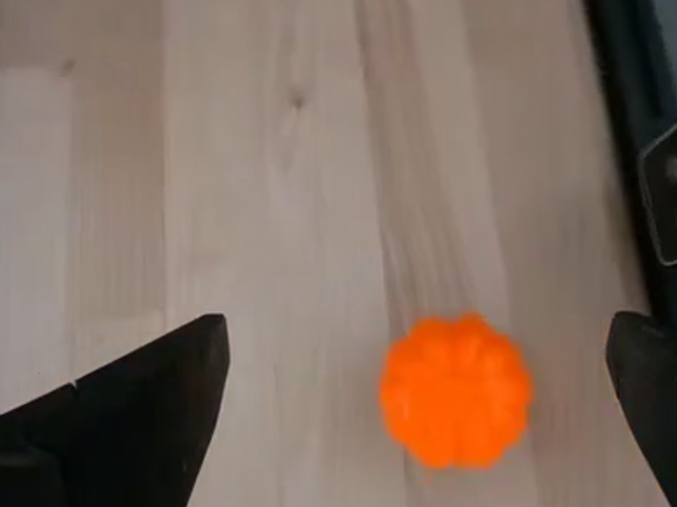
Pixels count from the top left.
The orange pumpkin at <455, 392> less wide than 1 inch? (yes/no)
No

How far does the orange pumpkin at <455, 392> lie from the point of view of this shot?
0.179 metres

